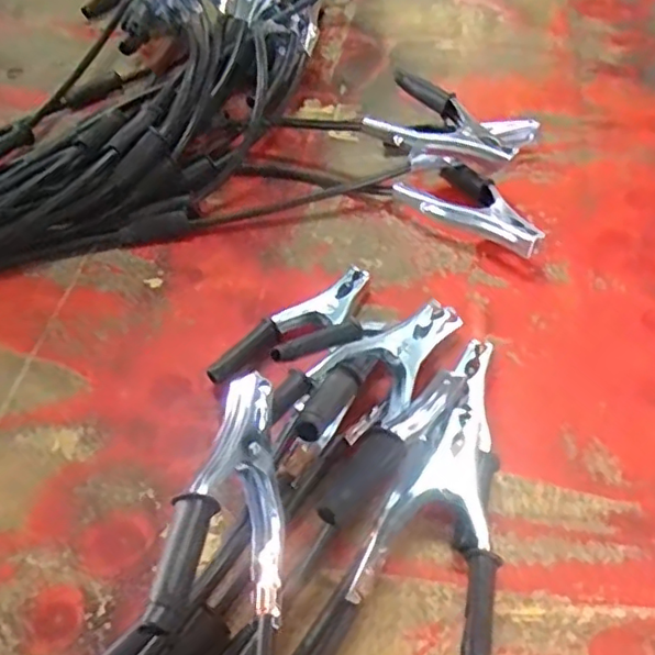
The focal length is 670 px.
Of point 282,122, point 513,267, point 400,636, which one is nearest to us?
point 400,636

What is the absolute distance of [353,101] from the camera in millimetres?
722

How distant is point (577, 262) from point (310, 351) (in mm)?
252

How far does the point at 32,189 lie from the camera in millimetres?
596

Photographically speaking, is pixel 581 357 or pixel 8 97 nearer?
pixel 581 357

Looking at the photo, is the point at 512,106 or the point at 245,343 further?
the point at 512,106

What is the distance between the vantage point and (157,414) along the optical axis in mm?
481

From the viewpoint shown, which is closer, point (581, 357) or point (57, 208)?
point (581, 357)

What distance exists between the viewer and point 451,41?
793 millimetres

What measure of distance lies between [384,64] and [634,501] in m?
0.541

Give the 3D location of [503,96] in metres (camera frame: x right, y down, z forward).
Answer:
(0.188, -0.247, 0.712)

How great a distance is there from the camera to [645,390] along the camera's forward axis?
0.474 meters

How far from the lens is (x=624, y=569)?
396mm

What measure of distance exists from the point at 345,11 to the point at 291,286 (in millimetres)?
473

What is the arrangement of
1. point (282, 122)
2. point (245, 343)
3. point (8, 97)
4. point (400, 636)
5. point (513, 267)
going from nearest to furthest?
point (400, 636), point (245, 343), point (513, 267), point (282, 122), point (8, 97)

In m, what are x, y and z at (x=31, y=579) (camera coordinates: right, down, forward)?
(-0.184, 0.157, 0.415)

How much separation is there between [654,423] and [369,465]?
0.219 metres

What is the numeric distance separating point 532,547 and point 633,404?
0.134 m

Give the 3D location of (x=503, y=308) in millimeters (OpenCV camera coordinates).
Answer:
(140, -15, 527)

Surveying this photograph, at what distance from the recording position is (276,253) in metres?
0.584

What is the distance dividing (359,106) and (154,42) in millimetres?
279

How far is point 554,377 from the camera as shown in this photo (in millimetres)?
488

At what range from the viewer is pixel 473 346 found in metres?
0.479
